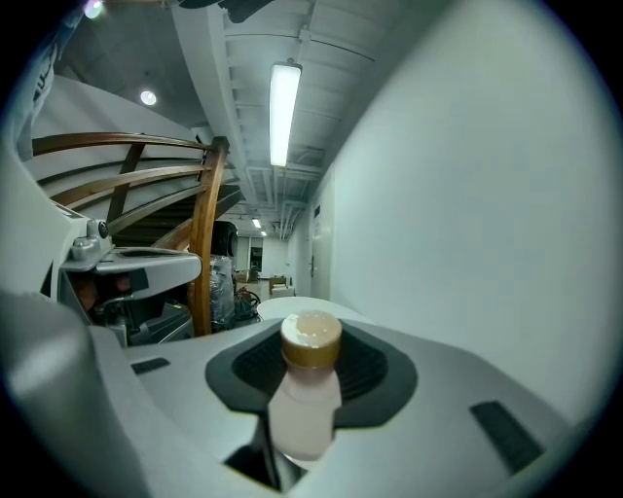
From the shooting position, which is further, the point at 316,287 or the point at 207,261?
the point at 316,287

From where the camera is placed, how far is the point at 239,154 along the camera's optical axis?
1288mm

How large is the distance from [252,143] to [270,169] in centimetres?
35.3

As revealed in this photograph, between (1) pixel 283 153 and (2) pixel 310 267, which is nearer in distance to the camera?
(1) pixel 283 153

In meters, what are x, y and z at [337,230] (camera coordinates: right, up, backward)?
(0.191, 0.134, -1.120)

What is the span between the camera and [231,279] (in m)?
1.565

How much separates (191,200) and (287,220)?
2.111m

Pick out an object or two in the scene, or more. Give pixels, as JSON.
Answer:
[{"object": "bottle", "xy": [304, 413]}, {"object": "gold cap", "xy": [311, 341]}]

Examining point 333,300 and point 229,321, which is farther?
point 229,321

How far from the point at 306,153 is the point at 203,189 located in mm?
1164

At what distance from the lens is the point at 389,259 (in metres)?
0.567

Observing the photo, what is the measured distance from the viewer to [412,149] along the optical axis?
42.6 centimetres

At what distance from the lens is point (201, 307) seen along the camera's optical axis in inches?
34.35

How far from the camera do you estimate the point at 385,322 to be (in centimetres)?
54.7

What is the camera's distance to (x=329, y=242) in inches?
50.45

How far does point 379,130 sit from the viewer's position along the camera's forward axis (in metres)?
0.595

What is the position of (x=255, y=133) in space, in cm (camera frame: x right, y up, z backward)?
(-57.4, 114.5, -120.9)

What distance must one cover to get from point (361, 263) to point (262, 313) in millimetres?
581
